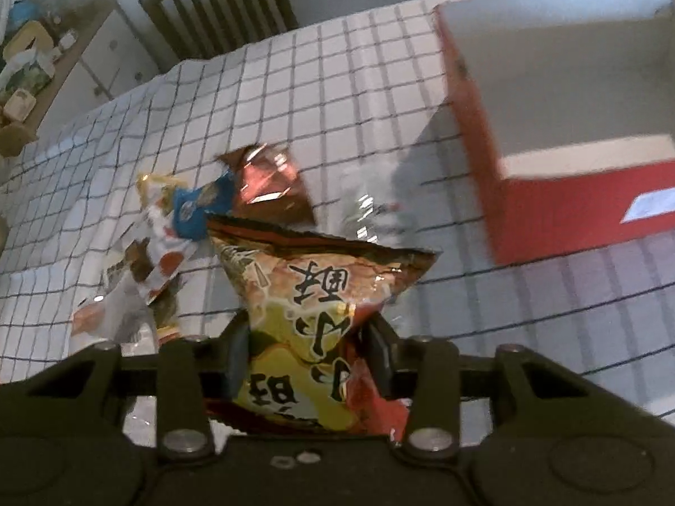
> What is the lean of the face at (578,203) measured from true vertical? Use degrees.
3 degrees
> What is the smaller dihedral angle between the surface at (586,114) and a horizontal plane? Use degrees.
3 degrees
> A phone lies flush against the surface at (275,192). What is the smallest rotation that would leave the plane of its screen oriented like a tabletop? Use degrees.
33 degrees
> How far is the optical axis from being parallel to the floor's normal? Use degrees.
33 degrees
